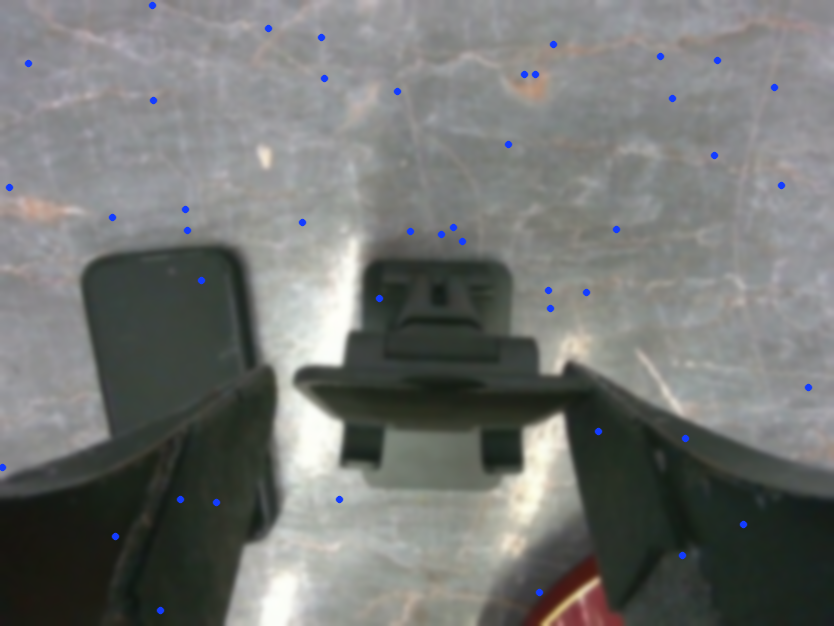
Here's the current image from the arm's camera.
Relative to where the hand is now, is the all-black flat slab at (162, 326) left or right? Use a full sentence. Compared with the jaws, the all-black flat slab at (162, 326) is off to the left.
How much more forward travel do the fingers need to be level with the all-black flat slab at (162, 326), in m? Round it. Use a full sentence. Projected onto the approach axis, the distance from the fingertips to the all-black flat slab at (162, 326) comes to 0.07 metres.
